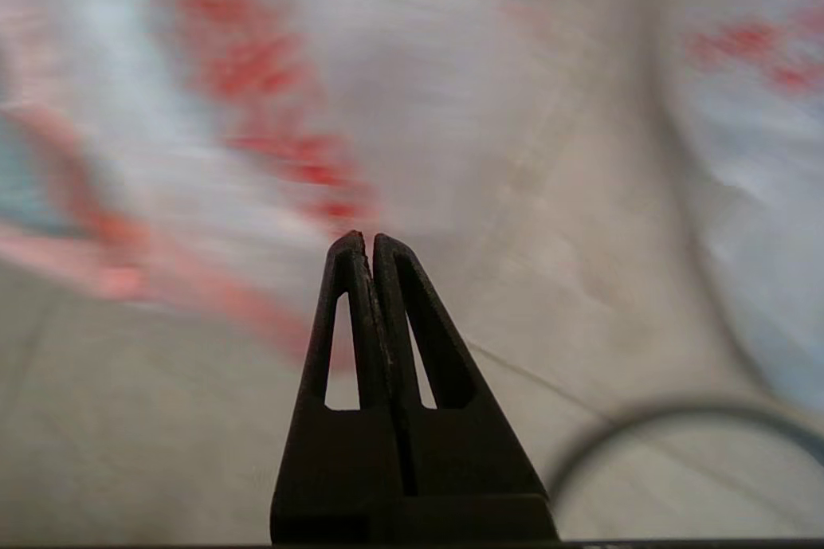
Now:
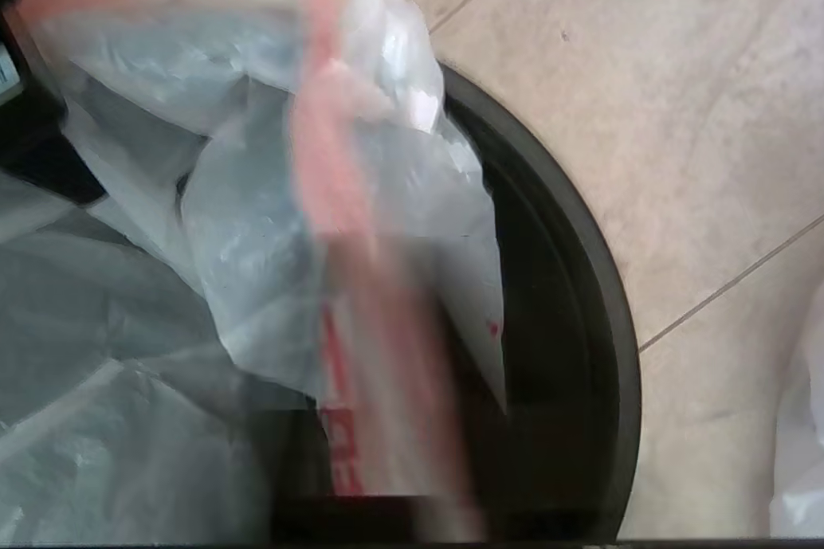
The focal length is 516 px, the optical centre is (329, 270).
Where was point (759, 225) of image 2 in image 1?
[584, 8]
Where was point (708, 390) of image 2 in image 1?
[609, 184]
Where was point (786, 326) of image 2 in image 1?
[649, 92]
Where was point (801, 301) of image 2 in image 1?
[651, 63]
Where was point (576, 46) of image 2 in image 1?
out of view
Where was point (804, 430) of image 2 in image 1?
[700, 177]
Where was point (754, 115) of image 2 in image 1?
out of view
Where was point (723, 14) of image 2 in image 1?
out of view
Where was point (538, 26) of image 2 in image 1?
out of view
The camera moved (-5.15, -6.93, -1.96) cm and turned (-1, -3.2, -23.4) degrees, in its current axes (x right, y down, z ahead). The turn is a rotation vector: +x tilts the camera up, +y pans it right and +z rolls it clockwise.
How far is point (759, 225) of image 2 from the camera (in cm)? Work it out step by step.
In image 1: (584, 8)
Lens distortion: small
With the camera's turn undone = (584, 8) rotated by (1, 3.2, 23.4) degrees = (712, 122)
Parallax in y = 122 − 225 = -103 px
Pixels from centre = 122 − 270 = -148 px
Depth = (focal length × move down − pixels from centre × move ahead) ÷ parallax = (516 × (-6.93) − (-148) × (-1.96)) ÷ (-103) = (-3575.88 − 290.08) ÷ (-103) = -3865.96 ÷ (-103) = 37.5 cm
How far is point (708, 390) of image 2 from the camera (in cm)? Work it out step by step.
In image 1: (609, 184)
Lens distortion: small
With the camera's turn undone = (609, 184) rotated by (1, 3.2, 23.4) degrees = (661, 300)
Parallax in y = 300 − 390 = -90 px
Pixels from centre = 300 − 270 = 30 px
Depth = (focal length × move down − pixels from centre × move ahead) ÷ parallax = (516 × (-6.93) − 30 × (-1.96)) ÷ (-90) = (-3575.88 − (-58.8)) ÷ (-90) = -3517.08 ÷ (-90) = 39.1 cm
